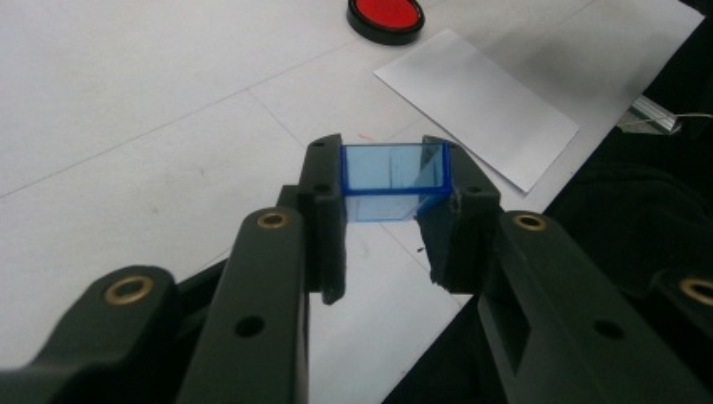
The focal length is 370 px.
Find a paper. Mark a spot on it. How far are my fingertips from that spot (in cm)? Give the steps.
Where the fingertips would meet: at (372, 186), depth ~ 10.8 cm
Paper: at (512, 128), depth ~ 28.6 cm
Ahead = object depth - fingertip depth = 28.6 - 10.8 = 17.8 cm
Right of the fingertips ~ 11.7 cm
Down from the fingertips ~ -5.3 cm
Distance = sqrt(ahead**2 + right**2 + down**2) = sqrt(17.8**2 + 11.7**2 + (-5.3)**2) = 22.0 cm
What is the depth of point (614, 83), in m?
0.352
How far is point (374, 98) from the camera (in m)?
0.274
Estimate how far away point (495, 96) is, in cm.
30.2
